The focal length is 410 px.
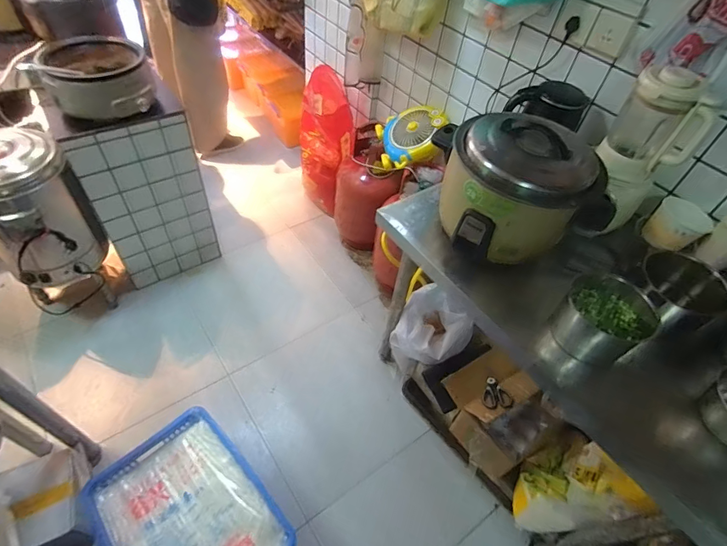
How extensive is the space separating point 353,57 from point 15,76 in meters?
1.250

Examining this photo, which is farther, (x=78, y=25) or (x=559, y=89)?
(x=78, y=25)

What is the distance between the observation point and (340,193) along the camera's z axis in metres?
1.863

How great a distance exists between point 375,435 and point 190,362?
77.1cm

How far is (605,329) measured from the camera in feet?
2.650

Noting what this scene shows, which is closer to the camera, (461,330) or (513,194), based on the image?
(513,194)

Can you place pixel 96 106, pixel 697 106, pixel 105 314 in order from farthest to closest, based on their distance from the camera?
pixel 105 314
pixel 96 106
pixel 697 106

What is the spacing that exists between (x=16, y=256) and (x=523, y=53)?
168.7 centimetres

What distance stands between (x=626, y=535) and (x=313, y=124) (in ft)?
5.875

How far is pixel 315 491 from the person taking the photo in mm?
1332

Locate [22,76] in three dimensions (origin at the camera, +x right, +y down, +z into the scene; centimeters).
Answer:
(-122.9, -70.7, 145.7)

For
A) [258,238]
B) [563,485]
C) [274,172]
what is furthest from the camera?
[274,172]

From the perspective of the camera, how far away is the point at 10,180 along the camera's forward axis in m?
1.210

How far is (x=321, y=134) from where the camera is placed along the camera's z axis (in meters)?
1.861

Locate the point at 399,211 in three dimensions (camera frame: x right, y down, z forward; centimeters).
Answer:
(9.5, -16.3, 107.7)

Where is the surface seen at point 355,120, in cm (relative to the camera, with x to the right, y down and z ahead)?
(-3.7, -71.4, 191.0)

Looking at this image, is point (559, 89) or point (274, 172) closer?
point (559, 89)

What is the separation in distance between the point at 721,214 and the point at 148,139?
1.663 m

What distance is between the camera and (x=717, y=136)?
0.903 meters

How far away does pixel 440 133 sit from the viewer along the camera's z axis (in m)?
0.994

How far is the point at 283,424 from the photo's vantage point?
1456mm

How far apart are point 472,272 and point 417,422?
27.02 inches

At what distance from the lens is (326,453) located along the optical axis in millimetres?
1398
